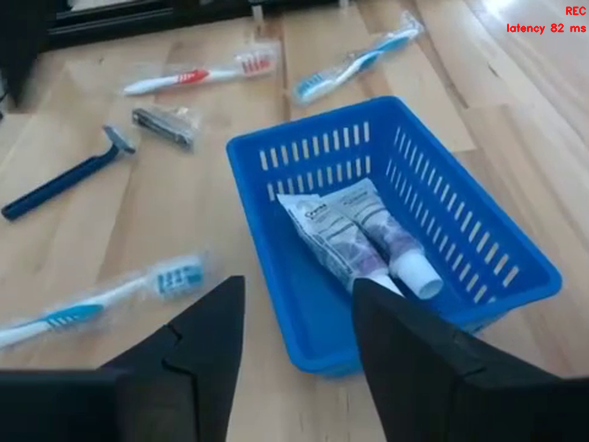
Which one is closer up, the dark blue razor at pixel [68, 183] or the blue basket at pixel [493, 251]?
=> The blue basket.
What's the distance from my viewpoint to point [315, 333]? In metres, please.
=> 0.215 meters.
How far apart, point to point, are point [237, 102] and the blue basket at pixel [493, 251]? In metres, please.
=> 0.268 meters.
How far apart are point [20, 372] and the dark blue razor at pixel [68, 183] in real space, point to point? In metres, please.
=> 0.333 meters.
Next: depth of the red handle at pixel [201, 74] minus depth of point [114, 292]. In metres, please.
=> 0.164 meters.
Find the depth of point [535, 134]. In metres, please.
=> 0.303 meters.
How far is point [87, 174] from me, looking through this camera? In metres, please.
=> 0.328 meters.
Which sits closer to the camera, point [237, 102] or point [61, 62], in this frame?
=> Point [237, 102].
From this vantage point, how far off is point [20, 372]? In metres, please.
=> 0.033 meters.
